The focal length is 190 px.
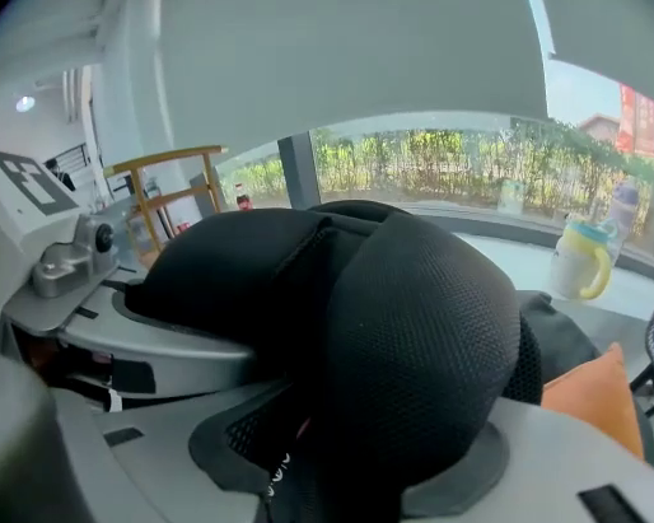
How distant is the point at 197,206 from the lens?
138.5cm

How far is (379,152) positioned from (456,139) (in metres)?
0.28

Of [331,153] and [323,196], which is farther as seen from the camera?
[323,196]

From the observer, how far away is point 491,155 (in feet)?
1.58

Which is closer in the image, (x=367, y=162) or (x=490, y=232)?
(x=490, y=232)

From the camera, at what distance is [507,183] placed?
0.49m

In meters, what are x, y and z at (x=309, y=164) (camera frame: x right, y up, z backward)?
(-0.082, 0.443, -0.848)

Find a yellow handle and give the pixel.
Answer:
[603, 270]

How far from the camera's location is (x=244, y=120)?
69.0 centimetres

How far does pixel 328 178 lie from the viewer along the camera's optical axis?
0.86 m

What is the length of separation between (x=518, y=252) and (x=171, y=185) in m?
1.87

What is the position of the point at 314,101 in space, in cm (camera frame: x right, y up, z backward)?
(-4.5, 51.4, -53.2)

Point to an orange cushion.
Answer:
[592,400]

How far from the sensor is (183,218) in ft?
4.44

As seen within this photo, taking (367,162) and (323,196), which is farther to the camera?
(323,196)

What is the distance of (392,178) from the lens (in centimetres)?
71.8

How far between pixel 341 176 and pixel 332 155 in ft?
0.32

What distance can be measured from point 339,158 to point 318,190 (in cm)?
19.0

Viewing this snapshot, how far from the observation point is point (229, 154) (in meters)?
0.82
